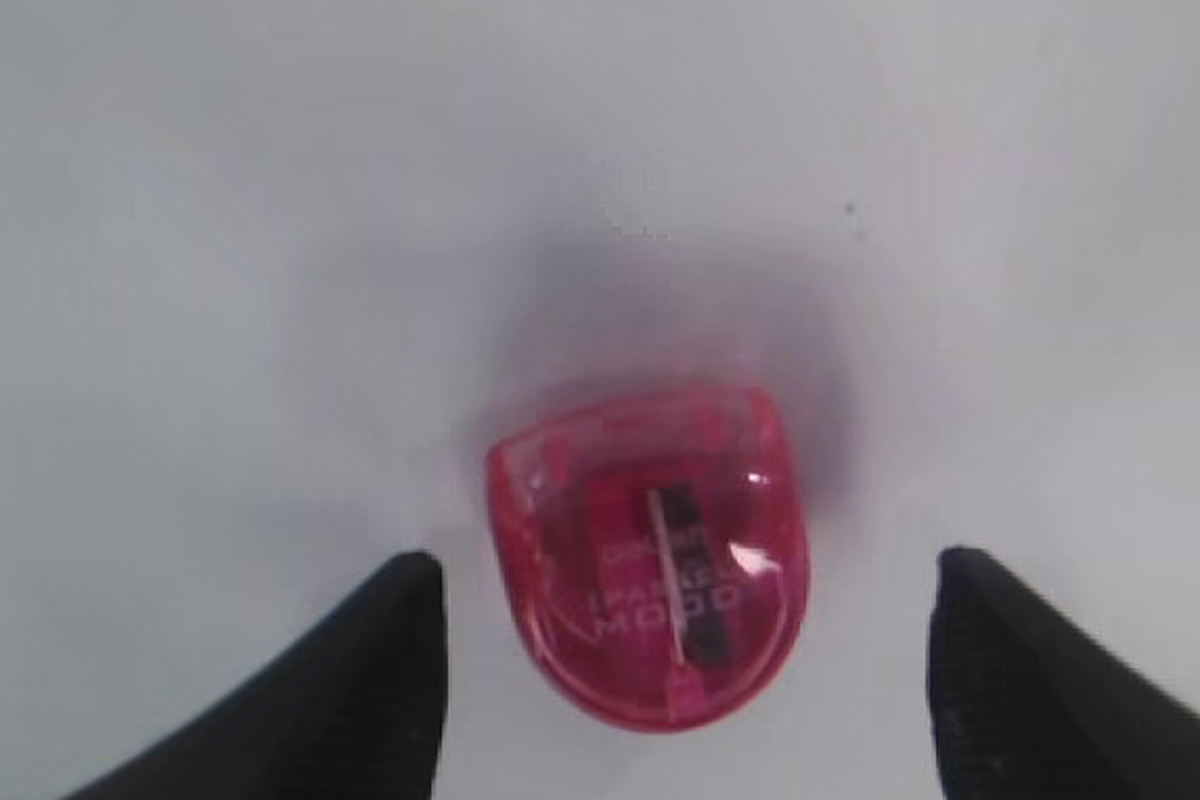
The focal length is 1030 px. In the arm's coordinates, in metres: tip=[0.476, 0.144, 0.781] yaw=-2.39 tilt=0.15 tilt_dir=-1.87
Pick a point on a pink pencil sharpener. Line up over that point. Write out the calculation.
Pink pencil sharpener: at (643, 576)
Spot straight below the gripper: (691, 621)
Error right in the image ≈ -0.006 m
Error up in the image ≈ 0.005 m
Image right, in the arm's axes = (cos(yaw), sin(yaw)) = (cos(-2.39), sin(-2.39)) = (-0.731, -0.683)
Image up, in the arm's axes = (-sin(yaw), cos(yaw)) = (0.683, -0.731)
Move = error right × image right + error up × image up = -0.006 × (-0.731, -0.683) + 0.005 × (0.683, -0.731) = (0.008, 0.000) m
New position = tip + move = (0.476, 0.144) + (0.008, 0.000) = (0.484, 0.144) m
Distance to move = √(0.008² + 0.000²) = 0.008 m
Lined up before moving (within 0.02 m)? 0.008 < 0.02, so yes
